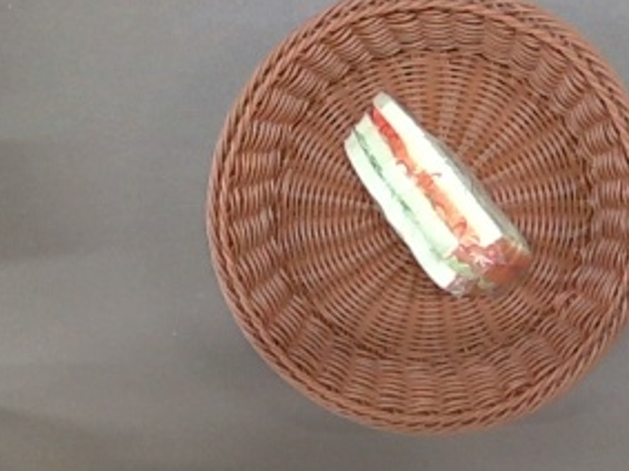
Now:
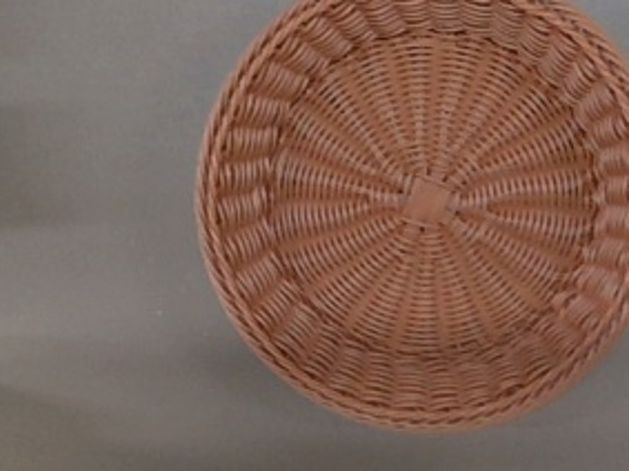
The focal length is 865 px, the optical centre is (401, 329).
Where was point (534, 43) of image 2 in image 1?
[525, 57]
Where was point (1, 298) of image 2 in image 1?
[18, 328]
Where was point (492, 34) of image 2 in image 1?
[483, 50]
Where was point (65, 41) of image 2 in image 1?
[69, 75]
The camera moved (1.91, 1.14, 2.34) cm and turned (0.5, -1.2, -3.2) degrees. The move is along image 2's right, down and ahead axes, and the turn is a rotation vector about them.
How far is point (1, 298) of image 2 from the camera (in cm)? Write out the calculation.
Same point in image 1: (18, 328)
Lens distortion: small
With the camera's turn undone = (18, 328) rotated by (-0.5, 1.2, 3.2) degrees = (40, 315)
Shift in x = 40 - 1 = 39 px
Pixels from centre = 40 - 401 = -361 px
Depth = (focal length * move right - pixels from centre * move ahead) / shift = (865 * 1.91 - (-361) * 2.34) / 39 = (1652.15 - (-844.74)) / 39 = 2496.89 / 39 = 64.0 cm
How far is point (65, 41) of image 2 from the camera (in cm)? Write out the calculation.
Same point in image 1: (69, 75)
Lens distortion: small
With the camera's turn undone = (69, 75) rotated by (-0.5, 1.2, 3.2) degrees = (105, 68)
Shift in x = 105 - 65 = 40 px
Pixels from centre = 105 - 401 = -296 px
Depth = (focal length * move right - pixels from centre * move ahead) / shift = (865 * 1.91 - (-296) * 2.34) / 40 = (1652.15 - (-692.64)) / 40 = 2344.79 / 40 = 58.6 cm
